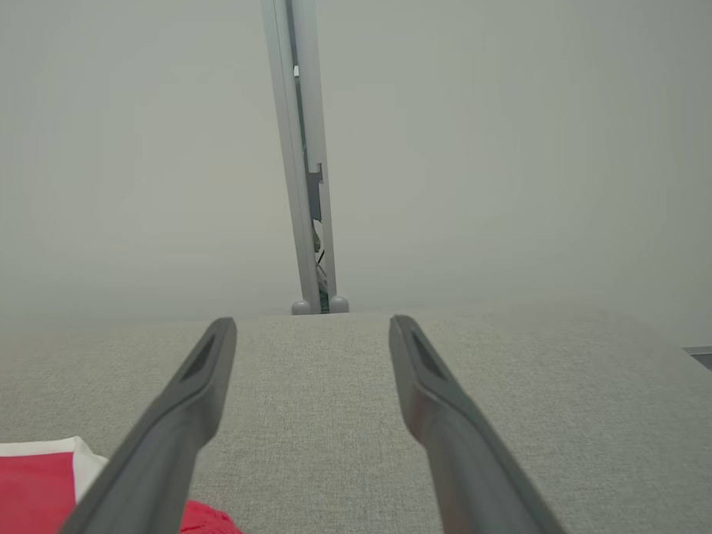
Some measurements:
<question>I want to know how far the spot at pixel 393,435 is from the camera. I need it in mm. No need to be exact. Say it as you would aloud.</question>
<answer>Two hundred seventy-nine millimetres</answer>
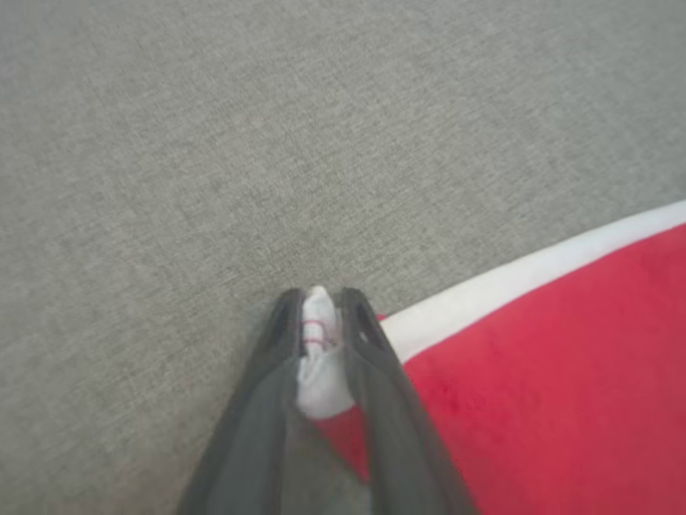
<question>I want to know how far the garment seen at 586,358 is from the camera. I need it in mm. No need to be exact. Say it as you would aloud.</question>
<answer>One hundred five millimetres</answer>
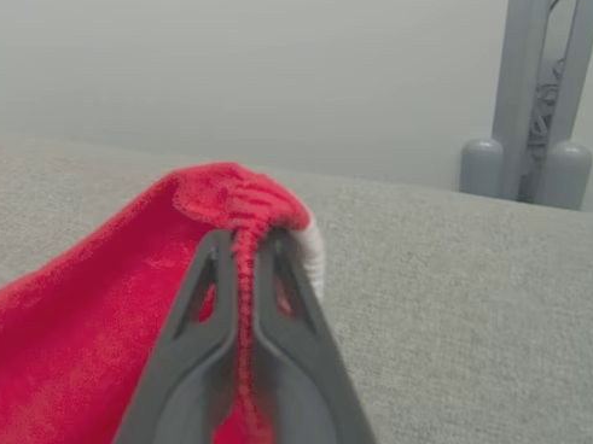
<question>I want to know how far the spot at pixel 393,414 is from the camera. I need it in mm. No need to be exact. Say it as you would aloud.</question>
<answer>Two hundred twenty-two millimetres</answer>
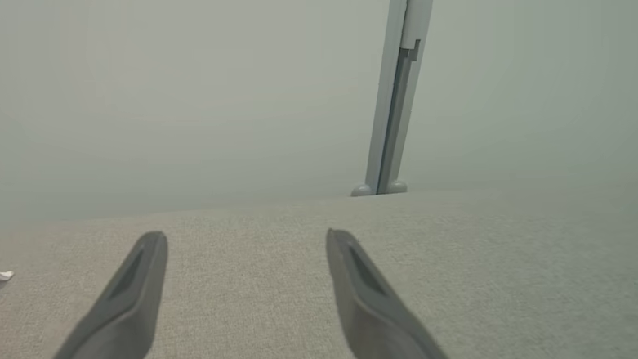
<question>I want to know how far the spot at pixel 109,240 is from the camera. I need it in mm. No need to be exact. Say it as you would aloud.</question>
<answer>Three hundred sixty-nine millimetres</answer>
